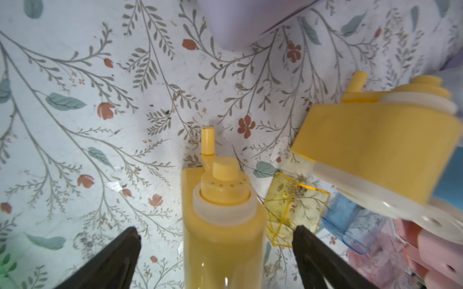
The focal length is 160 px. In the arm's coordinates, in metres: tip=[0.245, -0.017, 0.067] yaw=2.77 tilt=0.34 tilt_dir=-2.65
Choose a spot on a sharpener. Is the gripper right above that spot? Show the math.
Sharpener: pixel (220, 225)
Spot straight below the gripper: (220, 234)
Gap right in the picture ≈ -0.004 m
Gap up in the picture ≈ 0.019 m
Picture right, in the arm's axes = (cos(yaw), sin(yaw)) = (cos(2.77), sin(2.77)) = (-0.932, 0.363)
Picture up, in the arm's axes = (-sin(yaw), cos(yaw)) = (-0.363, -0.932)
Move = gap right × picture right + gap up × picture up = -0.004 × (-0.932, 0.363) + 0.019 × (-0.363, -0.932) = (-0.003, -0.019) m
Target = tip + move = (0.245, -0.017) + (-0.003, -0.019) = (0.242, -0.036) m
Distance to move = √((-0.003)² + (-0.019)²) = 0.019 m
Lined up (within 0.02 m)? 0.019 < 0.02, so yes
